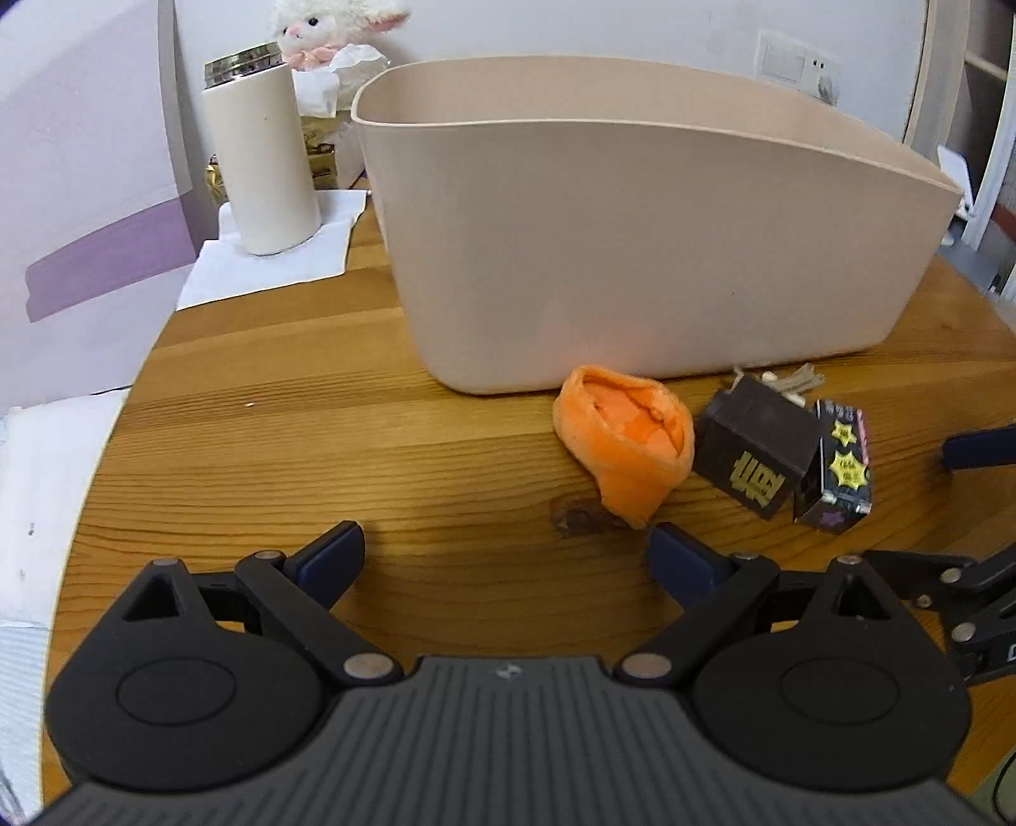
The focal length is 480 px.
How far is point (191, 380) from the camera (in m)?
0.222
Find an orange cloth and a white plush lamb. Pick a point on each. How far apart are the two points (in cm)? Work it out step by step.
Orange cloth: at (622, 426), depth ≈ 16.6 cm
White plush lamb: at (312, 30), depth ≈ 33.1 cm
Difference across the image ≈ 46.0 cm
Depth difference = 33.1 − 16.6 = 16.5 cm
Straight-line distance = √(difference across the image² + depth difference²) = √(46.0² + 16.5²) = 48.9 cm
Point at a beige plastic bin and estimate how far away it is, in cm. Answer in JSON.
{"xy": [633, 216], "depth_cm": 13.3}
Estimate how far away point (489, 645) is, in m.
0.138
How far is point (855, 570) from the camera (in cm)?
7.7
